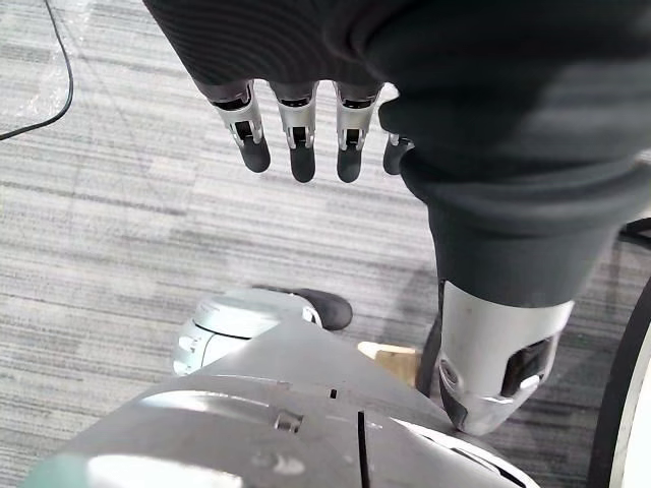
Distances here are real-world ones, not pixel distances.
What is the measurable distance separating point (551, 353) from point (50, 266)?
726mm

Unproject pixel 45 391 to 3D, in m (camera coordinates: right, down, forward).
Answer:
(-0.483, 0.231, 0.511)

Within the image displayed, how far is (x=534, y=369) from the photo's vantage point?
0.076 metres

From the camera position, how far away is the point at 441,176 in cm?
6.0

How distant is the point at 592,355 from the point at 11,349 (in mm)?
1009

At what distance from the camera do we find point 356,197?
58.7 cm

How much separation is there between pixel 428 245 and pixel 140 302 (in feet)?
1.728

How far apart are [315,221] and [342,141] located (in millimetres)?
402

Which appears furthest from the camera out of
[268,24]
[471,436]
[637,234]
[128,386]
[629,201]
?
[637,234]

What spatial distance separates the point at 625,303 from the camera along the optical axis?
0.566m

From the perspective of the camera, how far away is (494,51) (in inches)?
1.72

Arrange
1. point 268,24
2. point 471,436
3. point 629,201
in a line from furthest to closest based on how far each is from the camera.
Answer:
point 471,436, point 268,24, point 629,201

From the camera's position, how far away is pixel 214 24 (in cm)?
7.6

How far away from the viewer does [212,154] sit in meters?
0.588

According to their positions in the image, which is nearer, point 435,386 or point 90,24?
point 435,386

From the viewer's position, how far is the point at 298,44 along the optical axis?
3.05 inches

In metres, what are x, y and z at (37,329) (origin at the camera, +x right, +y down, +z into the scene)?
(-0.510, 0.131, 0.527)

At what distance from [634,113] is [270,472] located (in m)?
0.092

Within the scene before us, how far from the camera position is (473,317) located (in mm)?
72

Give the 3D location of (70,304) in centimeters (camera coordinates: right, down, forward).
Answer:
(-45.7, 8.8, 53.5)

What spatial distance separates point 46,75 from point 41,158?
0.573ft

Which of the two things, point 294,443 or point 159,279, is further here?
point 159,279

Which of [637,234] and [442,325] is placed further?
[637,234]
